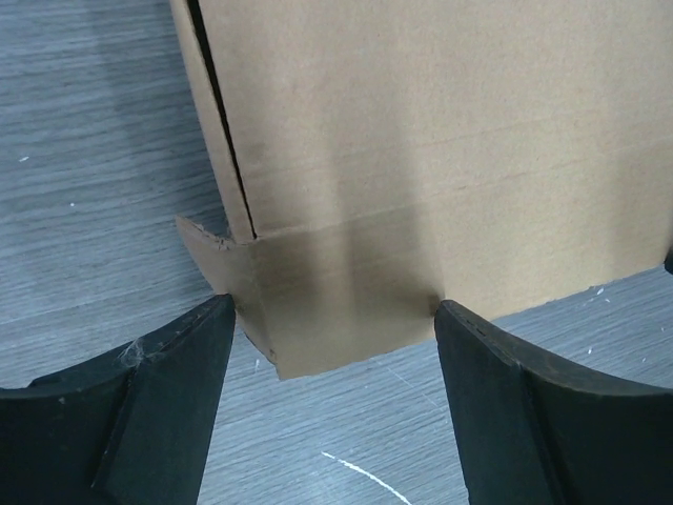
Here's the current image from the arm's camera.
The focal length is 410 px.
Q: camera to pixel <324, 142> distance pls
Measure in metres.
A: About 0.123 metres.
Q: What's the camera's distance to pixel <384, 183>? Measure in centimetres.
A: About 13.2 centimetres.
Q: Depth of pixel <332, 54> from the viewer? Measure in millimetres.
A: About 118 millimetres.
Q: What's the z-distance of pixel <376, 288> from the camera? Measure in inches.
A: About 5.6 inches.
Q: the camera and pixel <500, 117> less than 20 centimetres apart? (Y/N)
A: Y.
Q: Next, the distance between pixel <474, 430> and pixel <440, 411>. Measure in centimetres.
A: About 13.0 centimetres.
